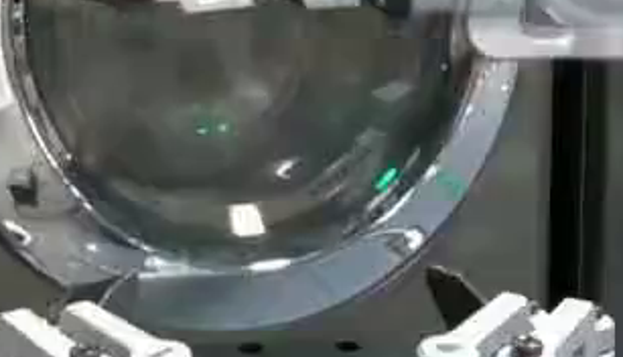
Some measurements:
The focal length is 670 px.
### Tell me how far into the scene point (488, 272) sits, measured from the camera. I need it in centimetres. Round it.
Close to 82cm.

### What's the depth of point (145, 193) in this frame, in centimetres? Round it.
Around 61cm.

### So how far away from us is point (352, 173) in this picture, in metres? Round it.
0.68m from the camera.

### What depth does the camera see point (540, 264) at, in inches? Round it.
Close to 33in.

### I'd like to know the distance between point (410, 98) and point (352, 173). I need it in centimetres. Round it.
I get 10cm.

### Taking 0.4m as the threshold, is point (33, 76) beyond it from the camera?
yes

